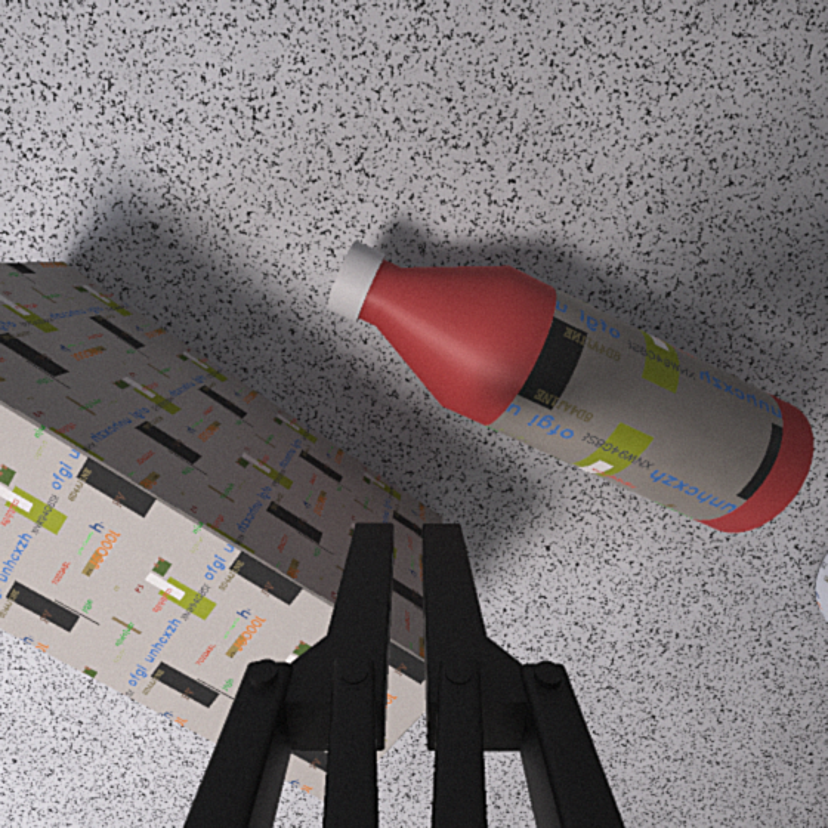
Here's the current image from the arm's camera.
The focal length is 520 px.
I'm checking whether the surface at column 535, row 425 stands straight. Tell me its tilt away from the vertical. About 55°
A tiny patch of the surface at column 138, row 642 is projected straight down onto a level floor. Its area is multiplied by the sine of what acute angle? About 90°
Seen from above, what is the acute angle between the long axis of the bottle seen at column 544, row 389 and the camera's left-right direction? About 25°
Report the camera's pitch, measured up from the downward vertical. About 17°
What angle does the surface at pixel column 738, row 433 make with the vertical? About 67°
